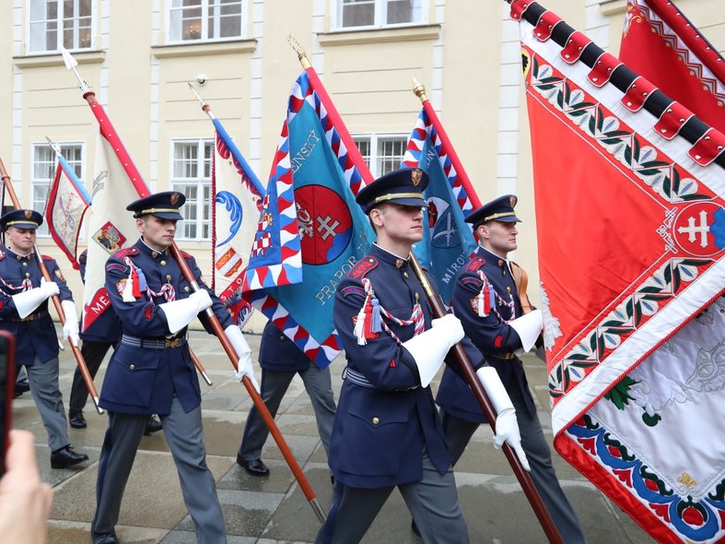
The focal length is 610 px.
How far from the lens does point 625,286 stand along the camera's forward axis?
202 centimetres

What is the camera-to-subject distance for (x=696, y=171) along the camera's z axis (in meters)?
1.84

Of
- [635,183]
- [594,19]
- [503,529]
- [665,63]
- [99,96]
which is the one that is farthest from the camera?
[99,96]

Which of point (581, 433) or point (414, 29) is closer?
point (581, 433)

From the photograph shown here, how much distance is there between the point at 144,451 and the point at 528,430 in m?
3.18

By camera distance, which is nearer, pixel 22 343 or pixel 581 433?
pixel 581 433

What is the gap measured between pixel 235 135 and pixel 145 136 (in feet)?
5.97

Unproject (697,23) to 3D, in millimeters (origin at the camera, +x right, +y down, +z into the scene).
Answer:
(4191, -3103, 7465)

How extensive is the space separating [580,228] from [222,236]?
3.92 metres

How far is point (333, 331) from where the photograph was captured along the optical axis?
3925 millimetres

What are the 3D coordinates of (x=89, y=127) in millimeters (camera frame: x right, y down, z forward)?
(-5090, -2697, 11495)

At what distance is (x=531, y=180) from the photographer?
29.9 feet

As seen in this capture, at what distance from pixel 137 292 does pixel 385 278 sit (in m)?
1.54

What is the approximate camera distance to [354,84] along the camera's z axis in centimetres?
988

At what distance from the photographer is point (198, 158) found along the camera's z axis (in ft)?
35.8

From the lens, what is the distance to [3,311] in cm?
497

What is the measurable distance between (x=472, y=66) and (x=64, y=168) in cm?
588

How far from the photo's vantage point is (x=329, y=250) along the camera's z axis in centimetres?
389

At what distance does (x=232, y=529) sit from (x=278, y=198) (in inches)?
77.7

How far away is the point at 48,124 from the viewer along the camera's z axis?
459 inches

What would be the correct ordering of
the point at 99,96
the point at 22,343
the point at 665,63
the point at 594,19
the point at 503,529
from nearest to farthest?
the point at 665,63, the point at 503,529, the point at 22,343, the point at 594,19, the point at 99,96

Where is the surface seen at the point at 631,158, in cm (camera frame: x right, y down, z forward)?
(89, -38, 200)
